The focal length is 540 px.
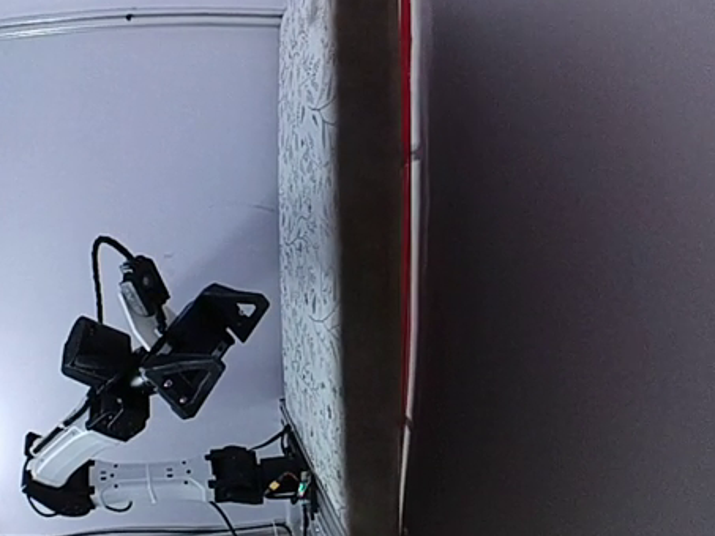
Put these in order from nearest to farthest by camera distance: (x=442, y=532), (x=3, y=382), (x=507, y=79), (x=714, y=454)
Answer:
(x=714, y=454), (x=507, y=79), (x=442, y=532), (x=3, y=382)

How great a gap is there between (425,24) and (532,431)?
0.251 metres

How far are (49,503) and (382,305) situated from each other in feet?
2.634

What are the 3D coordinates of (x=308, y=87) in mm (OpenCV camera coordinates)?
(-63, -231, 661)

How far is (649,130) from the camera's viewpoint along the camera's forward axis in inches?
6.18

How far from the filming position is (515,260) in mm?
242

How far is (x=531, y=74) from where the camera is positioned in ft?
0.721

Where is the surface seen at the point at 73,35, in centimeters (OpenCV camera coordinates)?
(-51.9, -42.7, 83.0)

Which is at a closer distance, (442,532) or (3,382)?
(442,532)

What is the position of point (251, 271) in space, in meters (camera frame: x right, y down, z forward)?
(-0.195, 0.007, 0.984)

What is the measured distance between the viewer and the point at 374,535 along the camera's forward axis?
0.063 m

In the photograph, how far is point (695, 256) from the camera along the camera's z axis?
142mm

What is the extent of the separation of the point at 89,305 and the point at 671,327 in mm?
954

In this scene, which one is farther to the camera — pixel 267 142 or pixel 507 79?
pixel 267 142

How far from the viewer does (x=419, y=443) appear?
36.3 centimetres

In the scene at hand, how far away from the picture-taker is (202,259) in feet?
3.133

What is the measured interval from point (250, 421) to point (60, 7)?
853 millimetres

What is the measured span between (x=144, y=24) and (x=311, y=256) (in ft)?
1.879

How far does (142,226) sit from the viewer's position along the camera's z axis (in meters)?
0.915

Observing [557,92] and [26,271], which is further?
[26,271]

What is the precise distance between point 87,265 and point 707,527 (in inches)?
38.27

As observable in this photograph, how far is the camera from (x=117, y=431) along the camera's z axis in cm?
57.9

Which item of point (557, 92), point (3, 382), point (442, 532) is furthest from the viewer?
point (3, 382)
